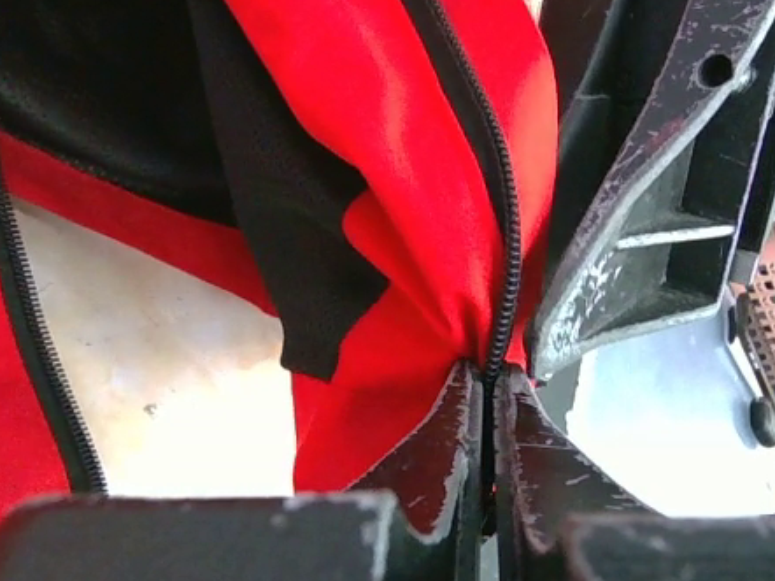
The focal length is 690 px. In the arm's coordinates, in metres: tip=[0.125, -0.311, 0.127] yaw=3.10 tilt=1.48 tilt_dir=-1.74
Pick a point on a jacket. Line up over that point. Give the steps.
Jacket: at (393, 132)
Where the gripper would land: (492, 378)
Error right in the picture: about -0.045 m
Error up in the picture: about 0.029 m
Picture right, in the arm's axes = (cos(yaw), sin(yaw)) = (cos(3.10), sin(3.10)) = (-0.999, 0.042)
Picture up, in the arm's axes = (-sin(yaw), cos(yaw)) = (-0.042, -0.999)
Move = error right * picture right + error up * picture up = -0.045 * (-0.999, 0.042) + 0.029 * (-0.042, -0.999) = (0.044, -0.031) m
New position = tip + move = (0.125, -0.311) + (0.044, -0.031) = (0.169, -0.342) m
Length of the move = sqrt(0.044^2 + (-0.031)^2) = 0.054 m
Lined up before moving (within 0.02 m)? 0.054 >= 0.02, so no
